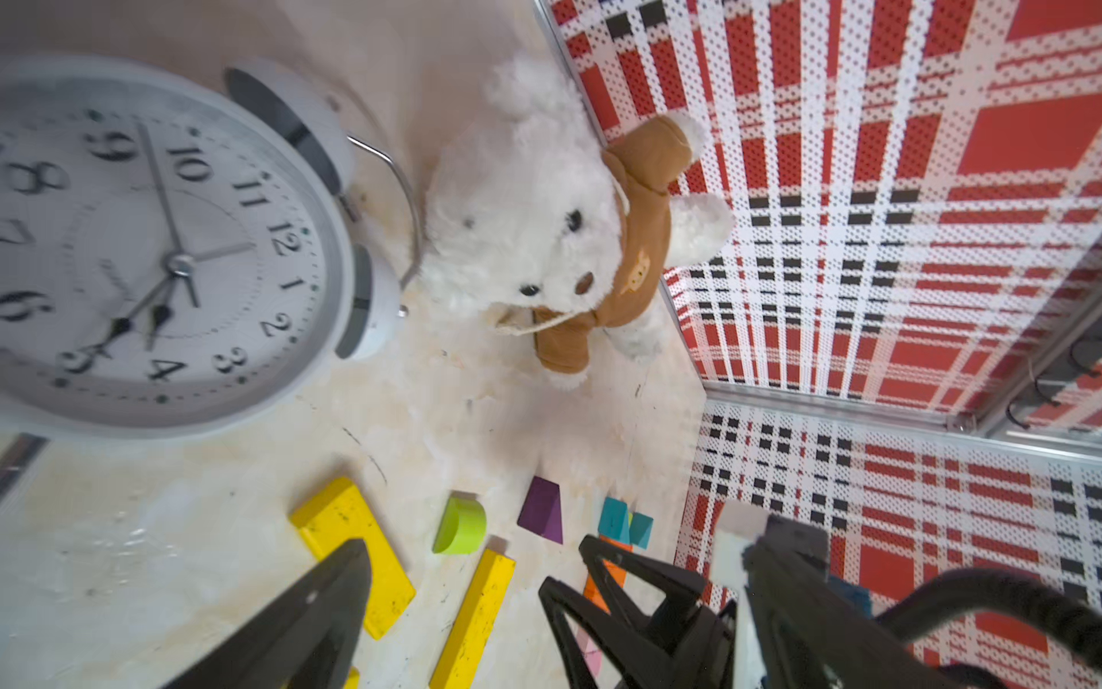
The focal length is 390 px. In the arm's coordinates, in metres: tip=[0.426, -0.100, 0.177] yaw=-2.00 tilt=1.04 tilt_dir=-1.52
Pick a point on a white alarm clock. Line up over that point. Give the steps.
White alarm clock: at (181, 283)
Where the gripper would land: (275, 445)
Error right in the picture: about -0.040 m
Error up in the picture: about 0.066 m
Picture right, in the arm's axes = (cos(yaw), sin(yaw)) = (cos(-2.00), sin(-2.00)) = (-0.416, -0.909)
Picture up, in the arm's axes = (-sin(yaw), cos(yaw)) = (0.909, -0.416)
Move = error right * picture right + error up * picture up = -0.040 * (-0.416, -0.909) + 0.066 * (0.909, -0.416) = (0.077, 0.009) m
New position = tip + move = (0.426, -0.100) + (0.077, 0.009) = (0.503, -0.091) m
Distance to move = sqrt(0.077^2 + 0.009^2) = 0.078 m
Lined up before moving (within 0.02 m)? 0.078 >= 0.02, so no
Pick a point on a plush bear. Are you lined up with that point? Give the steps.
Plush bear: at (557, 225)
Where the gripper would land: (275, 445)
Error right in the picture: about 0.099 m
Error up in the picture: about 0.103 m
Picture right, in the arm's axes = (cos(yaw), sin(yaw)) = (cos(-2.00), sin(-2.00)) = (-0.416, -0.909)
Picture up, in the arm's axes = (-sin(yaw), cos(yaw)) = (0.909, -0.416)
Move = error right * picture right + error up * picture up = 0.099 * (-0.416, -0.909) + 0.103 * (0.909, -0.416) = (0.052, -0.133) m
New position = tip + move = (0.426, -0.100) + (0.052, -0.133) = (0.478, -0.233) m
Distance to move = sqrt(0.052^2 + (-0.133)^2) = 0.143 m
Lined up (within 0.02 m)? 0.143 >= 0.02, so no
